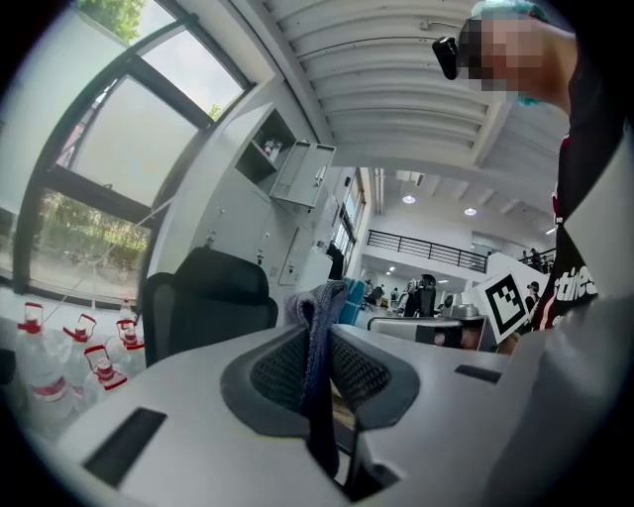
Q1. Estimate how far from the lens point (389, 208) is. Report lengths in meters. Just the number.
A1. 7.37

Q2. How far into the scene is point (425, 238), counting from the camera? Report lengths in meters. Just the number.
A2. 6.52

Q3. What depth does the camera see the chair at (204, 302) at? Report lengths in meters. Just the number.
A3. 0.47

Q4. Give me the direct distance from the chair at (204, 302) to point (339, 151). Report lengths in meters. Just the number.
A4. 2.41

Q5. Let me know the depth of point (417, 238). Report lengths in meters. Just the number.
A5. 6.68

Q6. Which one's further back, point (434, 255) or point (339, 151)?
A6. point (434, 255)

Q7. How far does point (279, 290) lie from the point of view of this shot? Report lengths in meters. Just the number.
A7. 1.07

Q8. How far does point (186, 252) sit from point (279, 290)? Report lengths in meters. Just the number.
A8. 0.70

